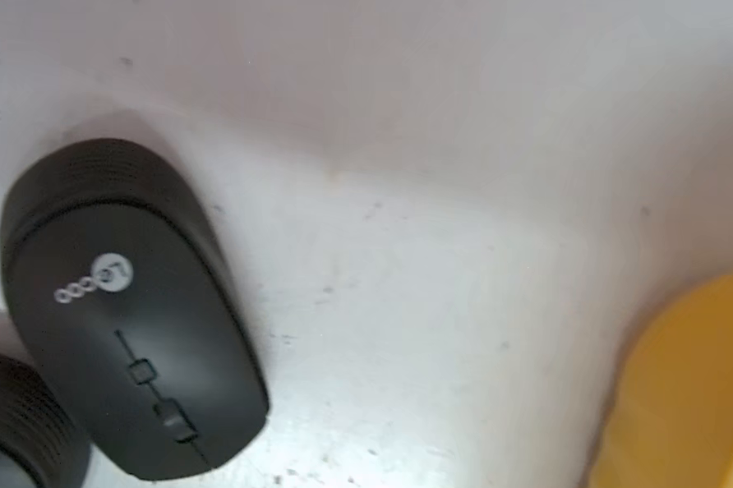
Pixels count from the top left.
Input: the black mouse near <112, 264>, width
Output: 0.057 meters
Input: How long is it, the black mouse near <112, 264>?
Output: 0.097 meters
